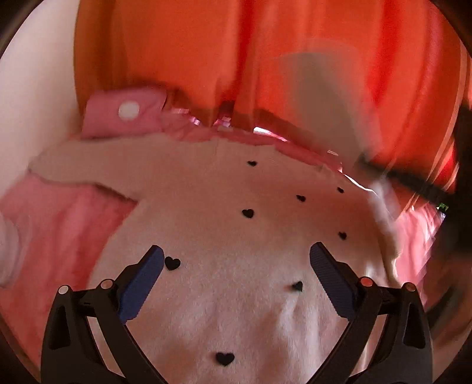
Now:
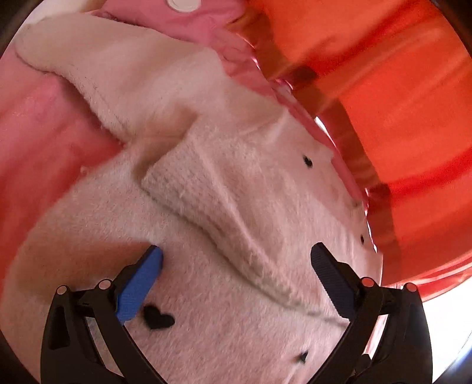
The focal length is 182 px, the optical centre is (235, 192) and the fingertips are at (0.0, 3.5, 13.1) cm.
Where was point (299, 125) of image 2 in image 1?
[239, 144]
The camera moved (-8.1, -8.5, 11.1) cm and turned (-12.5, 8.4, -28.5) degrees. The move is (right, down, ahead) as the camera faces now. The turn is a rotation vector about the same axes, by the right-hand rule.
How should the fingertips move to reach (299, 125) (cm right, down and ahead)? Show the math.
Same point in image 1: (239, 144)
Lens distortion: too large to triangulate
Depth ≈ 27.6 cm
Right of the camera ≈ 10.7 cm
Down from the camera ≈ -11.3 cm
Offset = (right, down, depth) − fingertips = (10.7, -11.3, 27.6) − (0.0, 3.5, 13.1) = (10.7, -14.8, 14.5) cm
Between the fingers? no
